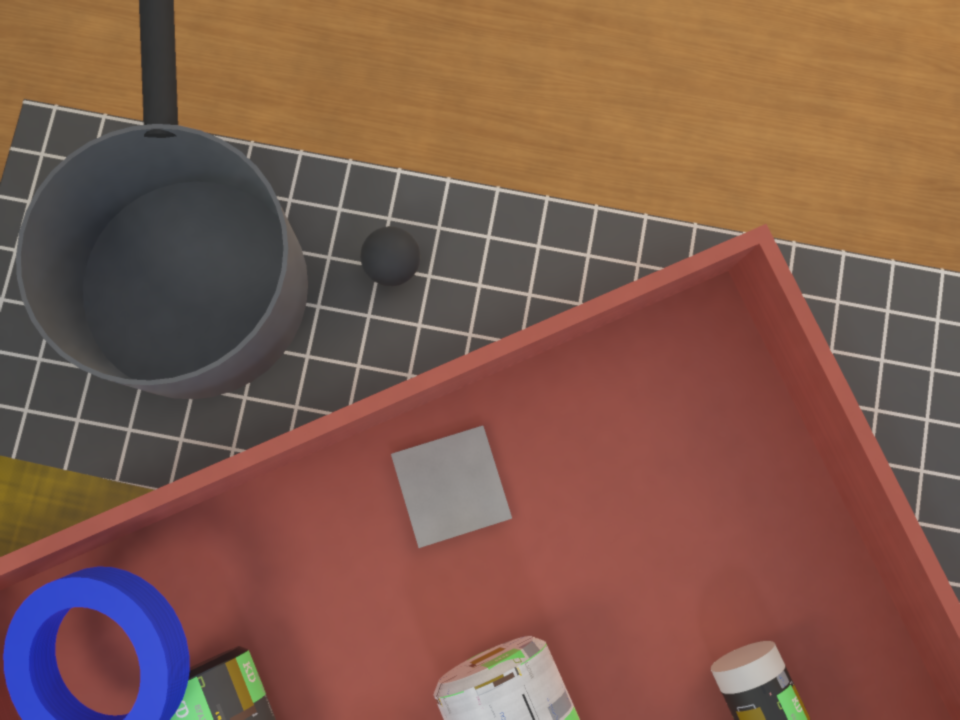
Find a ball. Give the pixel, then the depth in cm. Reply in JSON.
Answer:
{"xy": [390, 256], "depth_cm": 64.2}

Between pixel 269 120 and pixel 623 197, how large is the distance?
1.905 feet

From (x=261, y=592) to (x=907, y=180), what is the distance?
128.2 centimetres

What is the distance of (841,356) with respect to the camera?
2.235 feet

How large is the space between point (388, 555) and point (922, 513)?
1.254 ft

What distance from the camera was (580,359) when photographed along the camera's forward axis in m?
0.67

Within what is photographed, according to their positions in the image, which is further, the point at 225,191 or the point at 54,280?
the point at 225,191

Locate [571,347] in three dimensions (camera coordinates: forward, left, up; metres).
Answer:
(0.674, -0.067, 0.009)

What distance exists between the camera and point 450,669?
63.6 centimetres

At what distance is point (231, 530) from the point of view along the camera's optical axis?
0.65 metres

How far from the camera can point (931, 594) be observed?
1.932ft

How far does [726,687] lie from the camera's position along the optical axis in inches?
23.90

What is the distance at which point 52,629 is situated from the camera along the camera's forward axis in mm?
576

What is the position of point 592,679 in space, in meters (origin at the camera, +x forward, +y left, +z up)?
(0.637, -0.077, -0.220)

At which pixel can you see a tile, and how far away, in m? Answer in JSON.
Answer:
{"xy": [451, 486], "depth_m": 0.650}

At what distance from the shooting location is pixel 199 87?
4.901 ft

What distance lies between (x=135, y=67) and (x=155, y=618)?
119.5 centimetres

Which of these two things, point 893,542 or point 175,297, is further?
point 175,297
